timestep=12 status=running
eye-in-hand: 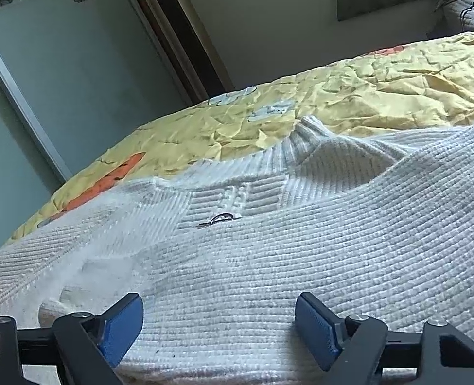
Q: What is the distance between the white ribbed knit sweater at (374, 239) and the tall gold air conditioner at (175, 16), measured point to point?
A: 123.7 cm
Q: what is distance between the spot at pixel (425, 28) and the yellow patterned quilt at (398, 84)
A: 98.8 cm
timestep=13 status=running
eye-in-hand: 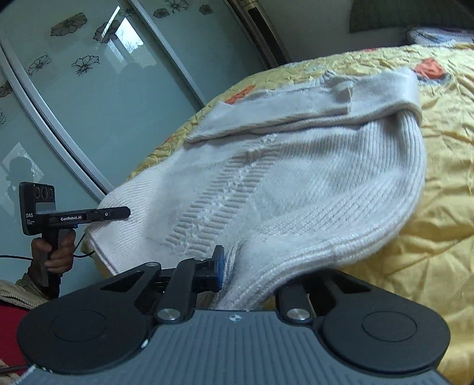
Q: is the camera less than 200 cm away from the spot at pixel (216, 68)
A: yep
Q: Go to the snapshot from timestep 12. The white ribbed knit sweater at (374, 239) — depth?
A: 16.9 cm
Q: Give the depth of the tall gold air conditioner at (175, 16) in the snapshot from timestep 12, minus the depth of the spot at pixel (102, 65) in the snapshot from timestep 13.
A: 43.2 cm
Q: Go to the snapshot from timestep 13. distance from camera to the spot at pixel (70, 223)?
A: 25.0 cm
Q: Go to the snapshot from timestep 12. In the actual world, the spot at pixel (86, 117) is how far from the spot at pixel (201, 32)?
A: 50.9 cm
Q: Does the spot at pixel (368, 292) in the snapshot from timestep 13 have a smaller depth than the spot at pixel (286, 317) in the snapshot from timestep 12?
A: yep
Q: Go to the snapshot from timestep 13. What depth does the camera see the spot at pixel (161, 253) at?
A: 25.8 cm
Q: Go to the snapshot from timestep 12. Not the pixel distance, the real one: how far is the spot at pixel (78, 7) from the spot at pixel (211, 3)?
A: 50.6 cm
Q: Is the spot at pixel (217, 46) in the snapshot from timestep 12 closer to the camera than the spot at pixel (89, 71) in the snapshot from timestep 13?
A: nope
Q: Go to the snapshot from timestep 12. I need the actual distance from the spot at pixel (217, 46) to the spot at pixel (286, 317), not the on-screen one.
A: 137.9 cm
